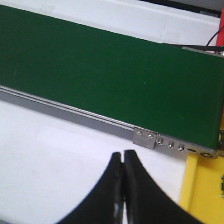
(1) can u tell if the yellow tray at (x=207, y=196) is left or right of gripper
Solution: right
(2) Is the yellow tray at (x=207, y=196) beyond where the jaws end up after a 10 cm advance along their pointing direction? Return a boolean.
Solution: true
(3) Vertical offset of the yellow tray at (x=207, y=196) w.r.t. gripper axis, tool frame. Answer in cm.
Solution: down 16.8 cm
